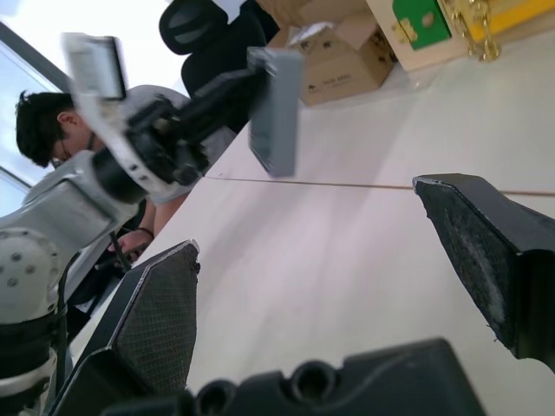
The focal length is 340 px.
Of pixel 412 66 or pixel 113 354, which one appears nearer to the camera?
pixel 113 354

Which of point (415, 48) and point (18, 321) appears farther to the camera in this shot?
point (415, 48)

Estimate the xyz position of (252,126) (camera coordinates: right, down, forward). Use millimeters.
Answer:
(-19, -60, 255)

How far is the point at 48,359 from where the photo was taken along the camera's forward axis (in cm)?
24.1

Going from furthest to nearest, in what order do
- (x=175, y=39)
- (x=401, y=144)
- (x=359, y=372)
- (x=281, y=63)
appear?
(x=175, y=39) → (x=401, y=144) → (x=281, y=63) → (x=359, y=372)

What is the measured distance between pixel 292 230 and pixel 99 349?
0.913 feet

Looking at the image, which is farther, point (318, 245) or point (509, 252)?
point (318, 245)

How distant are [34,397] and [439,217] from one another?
29.3 cm

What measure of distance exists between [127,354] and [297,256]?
0.799 feet

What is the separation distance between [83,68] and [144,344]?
0.193 metres

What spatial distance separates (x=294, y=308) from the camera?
0.262 meters

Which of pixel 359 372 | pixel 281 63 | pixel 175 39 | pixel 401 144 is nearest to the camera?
pixel 359 372

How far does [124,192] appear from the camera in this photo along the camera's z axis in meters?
0.251

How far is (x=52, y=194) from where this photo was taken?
23.2cm

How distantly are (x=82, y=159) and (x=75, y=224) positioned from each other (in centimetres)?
4.8

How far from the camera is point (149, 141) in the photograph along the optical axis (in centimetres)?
22.6

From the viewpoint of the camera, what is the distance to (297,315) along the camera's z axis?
10.08 inches

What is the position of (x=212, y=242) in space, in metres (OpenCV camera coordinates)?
(-0.084, 0.047, 0.432)

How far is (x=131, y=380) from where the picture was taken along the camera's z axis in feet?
0.205

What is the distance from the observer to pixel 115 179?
244mm

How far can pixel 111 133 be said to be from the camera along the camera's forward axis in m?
0.221

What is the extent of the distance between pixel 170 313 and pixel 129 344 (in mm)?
15

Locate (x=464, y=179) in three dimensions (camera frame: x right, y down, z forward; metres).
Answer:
(0.044, -0.006, 0.080)
